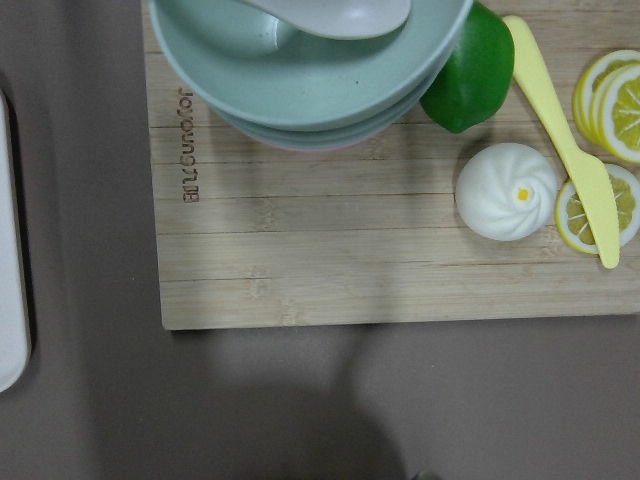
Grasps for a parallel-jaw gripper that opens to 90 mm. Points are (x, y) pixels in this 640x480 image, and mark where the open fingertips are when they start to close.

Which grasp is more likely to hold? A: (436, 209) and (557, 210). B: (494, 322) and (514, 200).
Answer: A

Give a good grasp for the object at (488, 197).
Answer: [[492, 255], [503, 127]]

